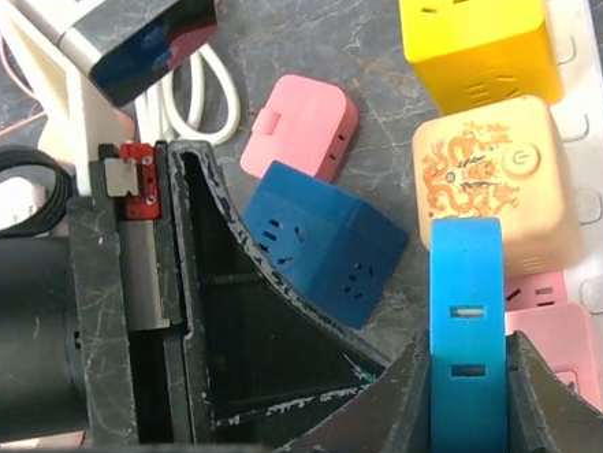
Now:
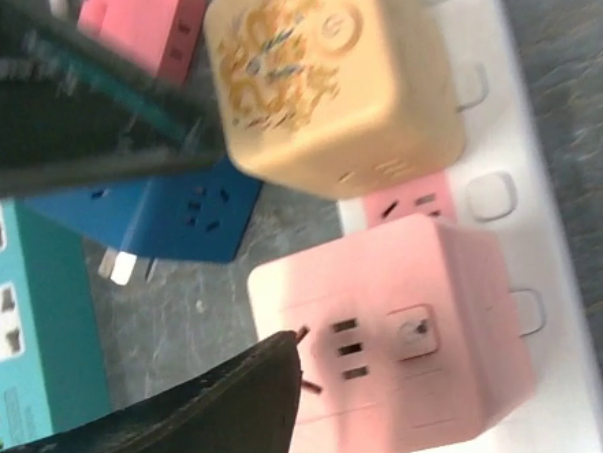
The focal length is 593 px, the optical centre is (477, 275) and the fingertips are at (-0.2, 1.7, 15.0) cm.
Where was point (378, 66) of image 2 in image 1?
[550, 190]
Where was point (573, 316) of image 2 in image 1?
out of view
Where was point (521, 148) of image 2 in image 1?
out of view
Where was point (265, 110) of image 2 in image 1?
[457, 209]
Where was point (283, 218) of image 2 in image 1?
[410, 295]
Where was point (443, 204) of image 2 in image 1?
[559, 297]
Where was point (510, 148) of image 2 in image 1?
out of view
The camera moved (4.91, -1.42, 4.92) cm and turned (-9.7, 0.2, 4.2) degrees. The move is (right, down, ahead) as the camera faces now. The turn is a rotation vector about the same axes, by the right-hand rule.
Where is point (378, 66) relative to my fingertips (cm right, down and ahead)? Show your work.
Same point in image 1: (550, 190)
Lens distortion: small
Corrected for the turn = (550, 190) rotated by (9.7, -0.2, -4.2) degrees = (540, 79)
Parallax in x = 540 − 378 = 162 px
Pixels from centre = 540 − 477 = 63 px
Depth = (focal length × move right − pixels from centre × move ahead) ÷ parallax = (593 × 4.91 − 63 × 4.92) ÷ 162 = (2911.63 − 309.96) ÷ 162 = 2601.67 ÷ 162 = 16.1 cm
Right of the camera = (x − centre x) × depth ÷ focal length = (378 − 477) × 16.1 ÷ 593 = -2.7 cm
Down from the camera = (y − centre y) × depth ÷ focal length = (66 − 275) × 16.1 ÷ 593 = -5.7 cm
Offset = (right, down, depth) − fingertips = (-2.7, -5.7, 16.1) − (-0.2, 1.7, 15.0) = (-2.5, -7.4, 1.1) cm
Would the fingertips close on that exact spot? no
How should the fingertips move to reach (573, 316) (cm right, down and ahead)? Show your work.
Same point in image 1: out of view, so can't triangulate
Estimated depth ≈ 19.9 cm
Right of the camera = (x − centre x) × depth ÷ focal length = (573 − 477) × 19.9 ÷ 593 = 3.2 cm
Down from the camera = (y − centre y) × depth ÷ focal length = (316 − 275) × 19.9 ÷ 593 = 1.4 cm
Offset = (right, down, depth) − fingertips = (3.2, 1.4, 19.9) − (-0.2, 1.7, 15.0) = (3.4, -0.3, 4.9) cm
Would the fingertips close on that exact spot? no
